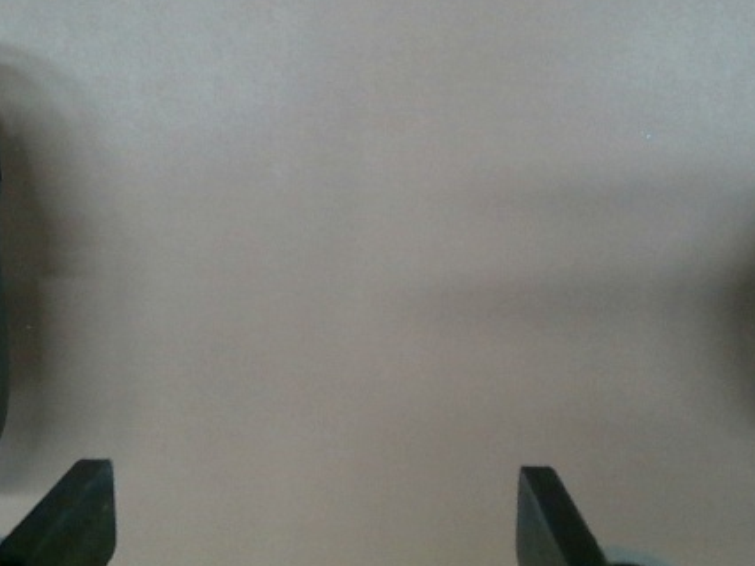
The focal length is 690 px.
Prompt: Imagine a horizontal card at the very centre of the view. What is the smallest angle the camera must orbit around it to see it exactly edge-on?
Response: 77 deg

